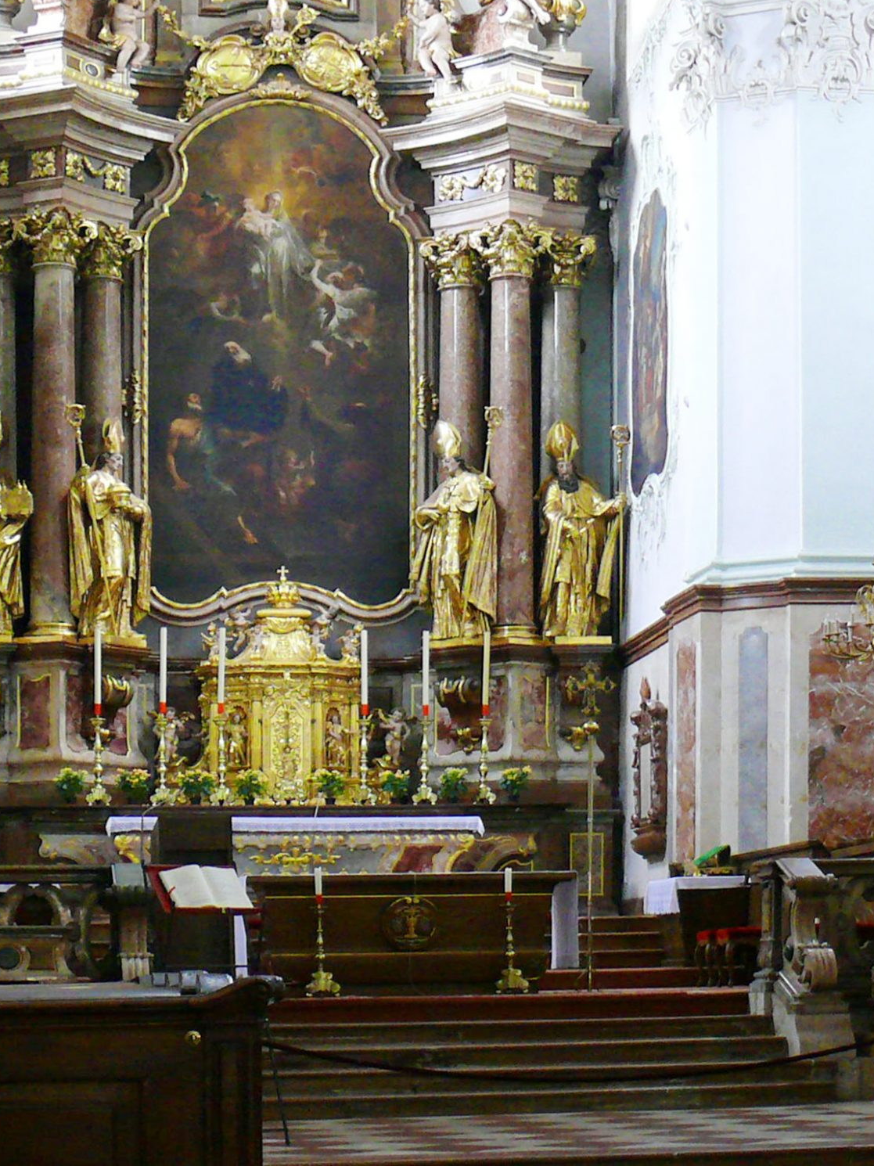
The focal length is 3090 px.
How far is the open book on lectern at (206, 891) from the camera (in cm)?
1064.1
